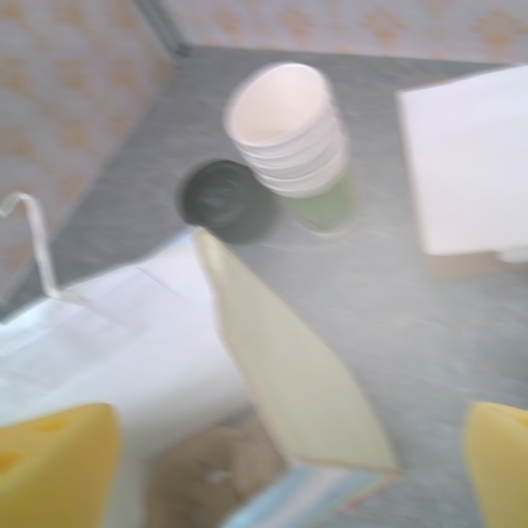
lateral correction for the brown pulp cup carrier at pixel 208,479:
Left
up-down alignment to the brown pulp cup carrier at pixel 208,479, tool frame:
285 millimeters down
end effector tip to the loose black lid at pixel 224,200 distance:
427 millimeters
